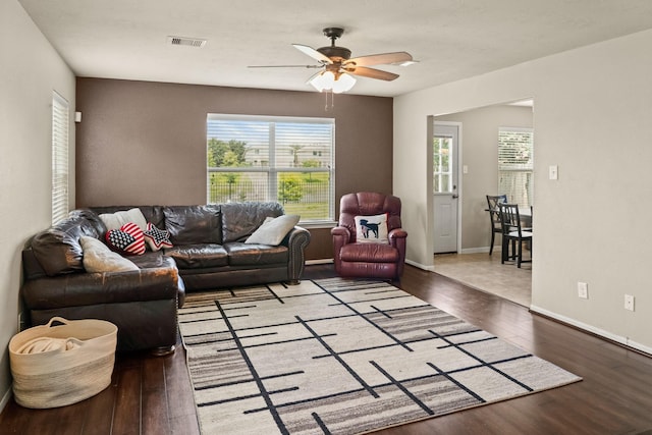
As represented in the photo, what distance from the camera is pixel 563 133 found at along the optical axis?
14.1ft

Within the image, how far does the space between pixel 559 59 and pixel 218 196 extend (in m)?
4.18

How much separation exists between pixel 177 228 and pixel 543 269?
3934mm

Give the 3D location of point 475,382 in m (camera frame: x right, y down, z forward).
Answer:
(0.91, 1.01, 3.04)

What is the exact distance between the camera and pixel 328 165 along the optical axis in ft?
23.0

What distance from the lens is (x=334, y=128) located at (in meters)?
6.94

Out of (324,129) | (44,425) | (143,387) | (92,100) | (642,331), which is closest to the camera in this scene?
(44,425)

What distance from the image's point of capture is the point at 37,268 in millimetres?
3271

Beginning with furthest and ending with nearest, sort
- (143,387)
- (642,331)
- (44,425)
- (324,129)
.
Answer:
1. (324,129)
2. (642,331)
3. (143,387)
4. (44,425)

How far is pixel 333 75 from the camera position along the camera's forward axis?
3.83 meters

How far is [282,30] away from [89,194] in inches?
134

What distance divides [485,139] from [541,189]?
11.5 feet

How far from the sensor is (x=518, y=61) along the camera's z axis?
471 centimetres

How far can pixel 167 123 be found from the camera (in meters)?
6.06

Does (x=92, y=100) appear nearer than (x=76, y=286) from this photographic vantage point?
No

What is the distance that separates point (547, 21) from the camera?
3486 mm

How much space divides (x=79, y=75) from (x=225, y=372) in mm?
4148

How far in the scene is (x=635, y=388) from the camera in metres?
2.99

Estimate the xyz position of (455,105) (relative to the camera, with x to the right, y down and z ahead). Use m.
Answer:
(1.52, -1.31, 5.82)

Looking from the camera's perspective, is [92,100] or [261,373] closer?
[261,373]

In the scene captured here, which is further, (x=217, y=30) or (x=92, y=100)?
(x=92, y=100)

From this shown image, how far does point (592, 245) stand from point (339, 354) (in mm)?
2297

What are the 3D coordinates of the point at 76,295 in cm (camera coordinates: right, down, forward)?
(-164, 52, 326)
